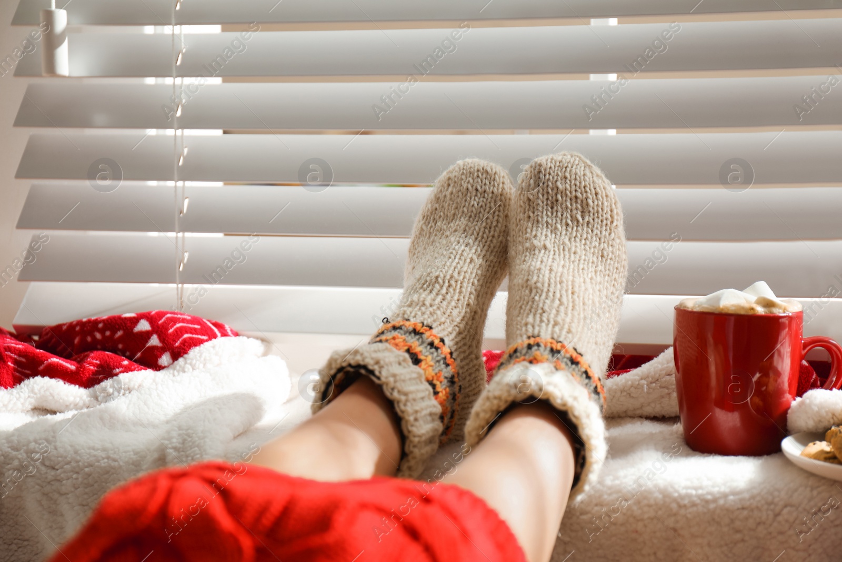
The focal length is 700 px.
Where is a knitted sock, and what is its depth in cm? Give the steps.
Position in the image: (559, 302)
Opposite edges: (569, 155), (572, 496)
Apparent size = √((572 - 569)² + (496 - 155)²) = 341 px
Real size ≈ 25.0 cm
Depth = focal length · real size / apparent size = 700 · 25.0 / 341 = 51.3 cm
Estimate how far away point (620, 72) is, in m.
0.59
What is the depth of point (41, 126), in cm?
64.1
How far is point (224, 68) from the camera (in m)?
0.62
